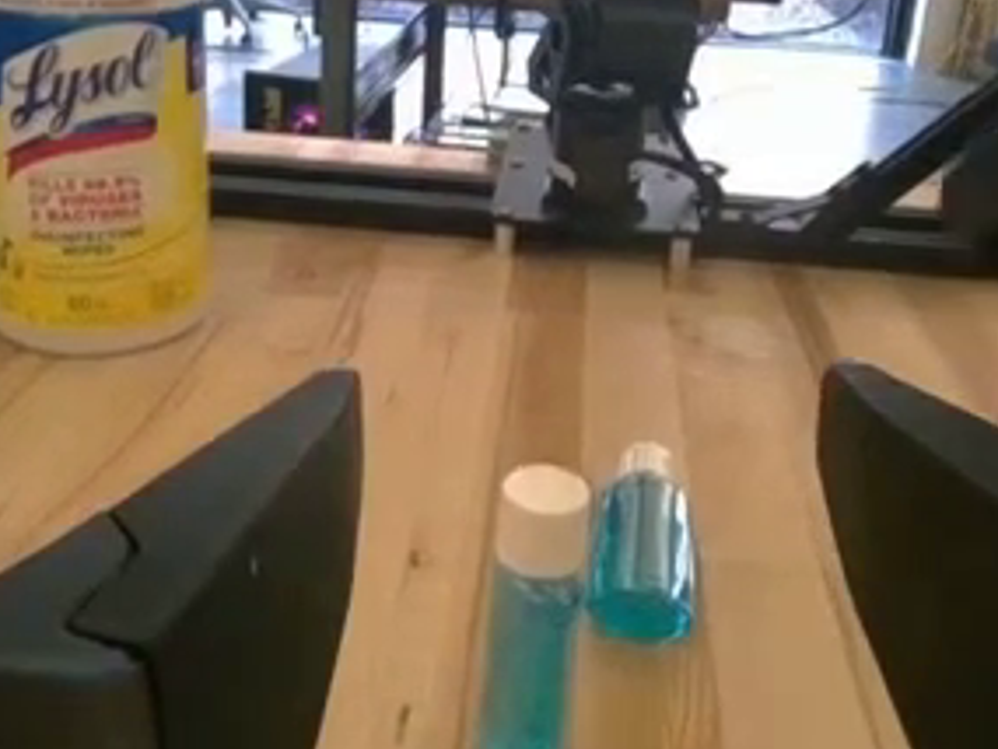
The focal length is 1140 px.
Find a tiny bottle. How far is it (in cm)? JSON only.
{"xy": [544, 495], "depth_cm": 28.5}
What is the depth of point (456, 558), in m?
0.404
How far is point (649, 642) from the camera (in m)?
0.366
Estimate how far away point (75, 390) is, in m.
0.498
